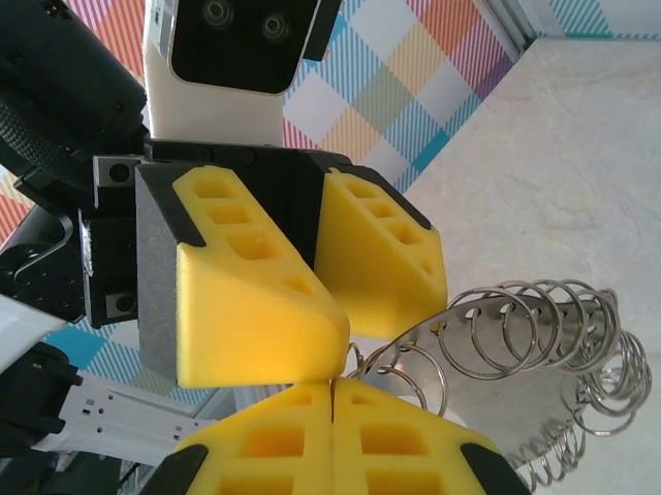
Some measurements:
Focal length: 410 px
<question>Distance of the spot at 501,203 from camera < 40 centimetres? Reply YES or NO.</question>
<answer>NO</answer>
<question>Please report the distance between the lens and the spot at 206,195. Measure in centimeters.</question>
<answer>I'd estimate 11 centimetres.</answer>
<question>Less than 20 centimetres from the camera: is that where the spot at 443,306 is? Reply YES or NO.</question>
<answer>YES</answer>
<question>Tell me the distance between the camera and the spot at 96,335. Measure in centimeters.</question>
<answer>Approximately 74 centimetres.</answer>
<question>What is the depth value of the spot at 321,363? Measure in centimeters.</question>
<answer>Maybe 9 centimetres.</answer>
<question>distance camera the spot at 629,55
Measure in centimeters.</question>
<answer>Close to 53 centimetres.</answer>
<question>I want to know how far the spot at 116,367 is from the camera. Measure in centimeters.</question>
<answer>Estimated at 78 centimetres.</answer>
